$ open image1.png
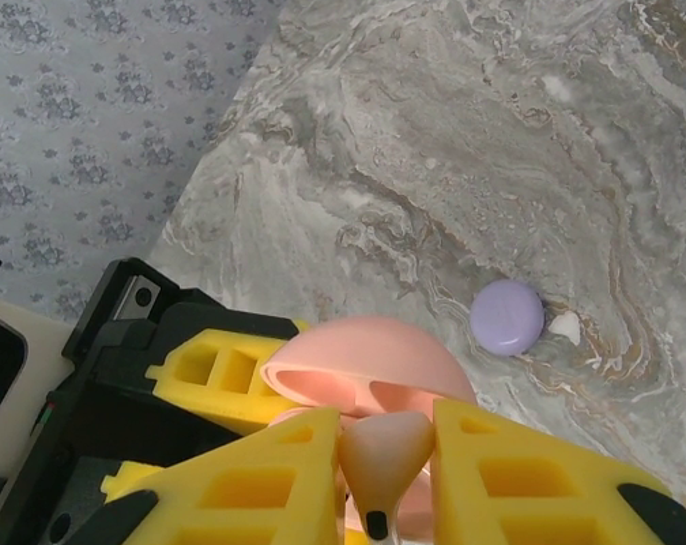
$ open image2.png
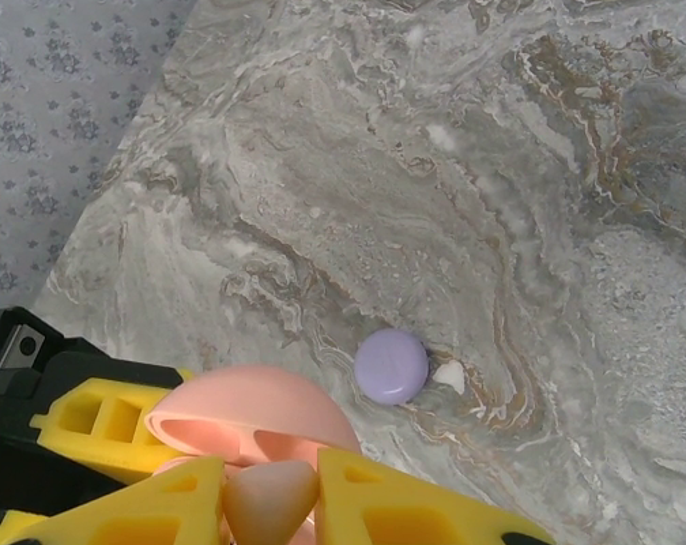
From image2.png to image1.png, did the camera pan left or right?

Left.

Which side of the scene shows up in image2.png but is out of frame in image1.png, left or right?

Right.

